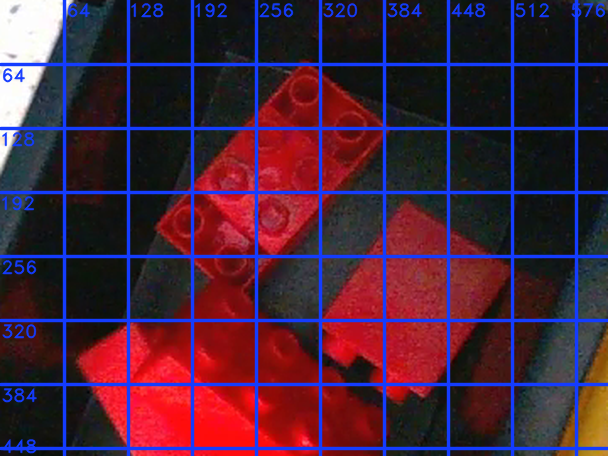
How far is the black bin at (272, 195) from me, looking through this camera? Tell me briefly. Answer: Around 18.4 cm.
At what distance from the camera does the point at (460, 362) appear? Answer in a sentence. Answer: The camera is 18.1 cm from the point at (460, 362).
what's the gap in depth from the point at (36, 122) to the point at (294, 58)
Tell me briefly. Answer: 6.7 cm.
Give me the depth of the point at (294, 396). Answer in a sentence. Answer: It's roughly 15.7 cm from the lens.
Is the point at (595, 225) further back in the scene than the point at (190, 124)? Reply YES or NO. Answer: NO
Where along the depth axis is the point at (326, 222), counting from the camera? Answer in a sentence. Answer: The camera is 20.3 cm from the point at (326, 222).
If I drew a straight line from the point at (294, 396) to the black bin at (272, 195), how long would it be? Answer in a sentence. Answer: My estimate is 5.7 cm.
